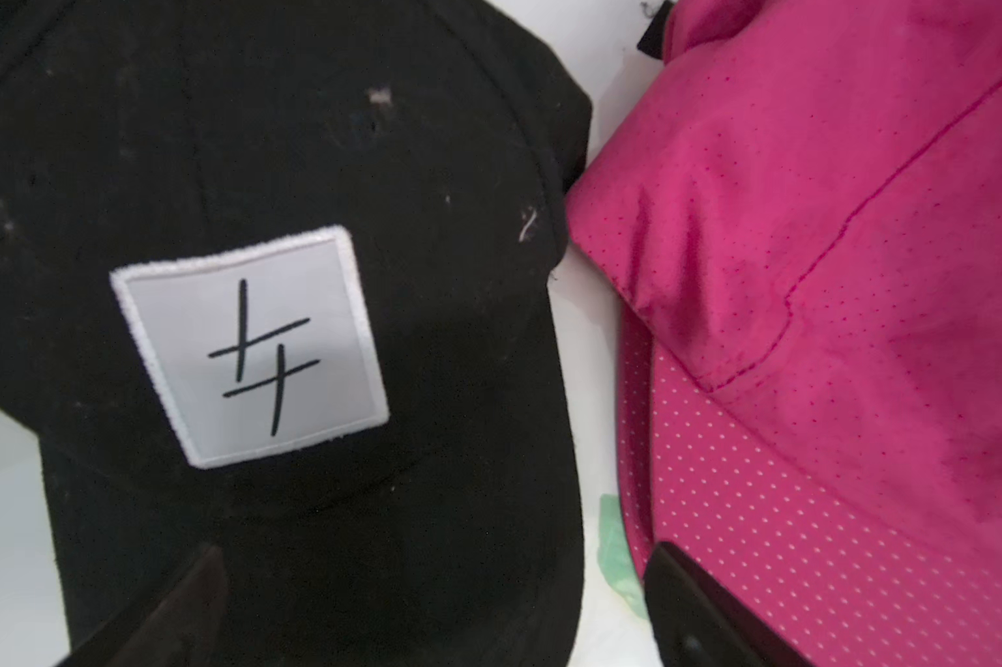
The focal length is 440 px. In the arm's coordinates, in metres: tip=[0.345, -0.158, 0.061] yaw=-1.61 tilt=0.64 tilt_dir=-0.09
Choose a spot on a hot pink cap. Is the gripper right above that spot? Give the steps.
Hot pink cap: at (824, 207)
Where the gripper would land: (435, 530)
Gap right in the image ≈ 0.108 m
Gap up in the image ≈ 0.082 m
Image right, in the arm's axes = (cos(yaw), sin(yaw)) = (cos(-1.61), sin(-1.61)) = (-0.039, -0.999)
Image up, in the arm's axes = (-sin(yaw), cos(yaw)) = (0.999, -0.039)
Move = gap right * image right + gap up * image up = 0.108 * (-0.039, -0.999) + 0.082 * (0.999, -0.039) = (0.078, -0.111) m
Target = tip + move = (0.345, -0.158) + (0.078, -0.111) = (0.423, -0.269) m
Distance to move = sqrt(0.078^2 + (-0.111)^2) = 0.136 m
Lined up (within 0.02 m)? 0.136 >= 0.02, so no
